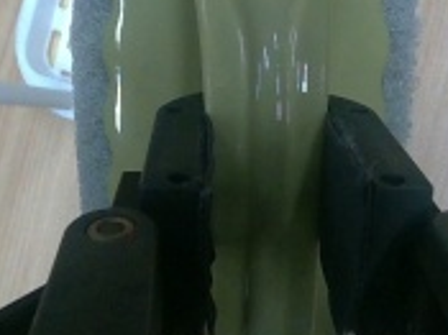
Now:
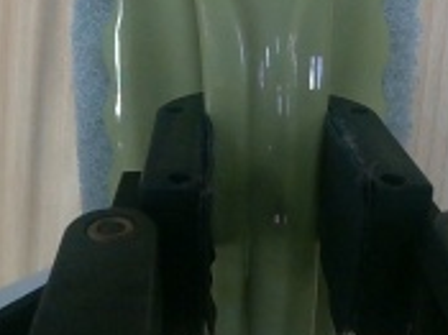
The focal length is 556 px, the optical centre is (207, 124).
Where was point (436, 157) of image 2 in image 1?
hidden
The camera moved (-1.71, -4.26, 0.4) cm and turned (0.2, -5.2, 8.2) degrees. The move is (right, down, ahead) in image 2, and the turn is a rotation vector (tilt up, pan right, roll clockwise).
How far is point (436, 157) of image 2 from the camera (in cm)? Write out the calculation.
Same point in image 1: hidden, so can't triangulate
Depth by eye ≈ 20.3 cm
